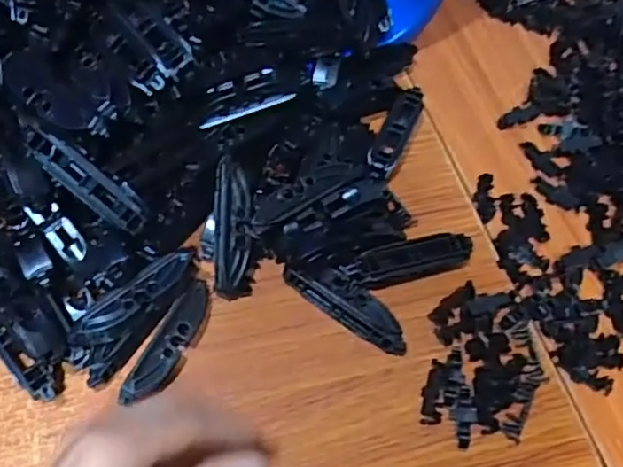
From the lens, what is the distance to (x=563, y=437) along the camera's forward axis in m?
0.350

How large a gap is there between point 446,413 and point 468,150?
0.192 metres

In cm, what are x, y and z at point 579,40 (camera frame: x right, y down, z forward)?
(20.0, -14.6, 51.4)

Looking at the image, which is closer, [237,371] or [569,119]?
[237,371]

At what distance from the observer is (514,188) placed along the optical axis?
43.3cm

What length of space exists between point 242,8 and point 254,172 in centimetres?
11.3

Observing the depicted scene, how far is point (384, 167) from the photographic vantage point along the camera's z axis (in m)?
0.413

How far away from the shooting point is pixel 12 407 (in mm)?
311

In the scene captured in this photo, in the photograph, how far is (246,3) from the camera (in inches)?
16.44

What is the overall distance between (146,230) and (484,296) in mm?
203

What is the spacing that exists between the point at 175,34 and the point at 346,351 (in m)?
0.206

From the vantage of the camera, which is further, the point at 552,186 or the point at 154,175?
the point at 552,186

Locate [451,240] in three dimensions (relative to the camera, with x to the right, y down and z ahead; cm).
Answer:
(8.2, 0.5, 38.4)

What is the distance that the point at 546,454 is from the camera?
13.50 inches

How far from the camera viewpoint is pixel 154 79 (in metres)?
0.334

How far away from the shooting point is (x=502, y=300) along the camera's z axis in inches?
14.95

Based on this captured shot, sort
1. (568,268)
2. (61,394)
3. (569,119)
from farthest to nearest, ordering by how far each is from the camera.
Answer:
(569,119), (568,268), (61,394)

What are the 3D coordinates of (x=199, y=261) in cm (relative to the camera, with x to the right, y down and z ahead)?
(-7.0, 1.8, 37.0)

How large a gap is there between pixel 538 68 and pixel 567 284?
0.183 metres

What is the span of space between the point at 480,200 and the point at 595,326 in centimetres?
10.4

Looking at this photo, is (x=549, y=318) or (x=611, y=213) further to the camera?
(x=611, y=213)

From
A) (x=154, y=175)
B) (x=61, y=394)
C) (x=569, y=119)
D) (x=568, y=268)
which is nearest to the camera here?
(x=61, y=394)

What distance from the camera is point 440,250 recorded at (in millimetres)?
382
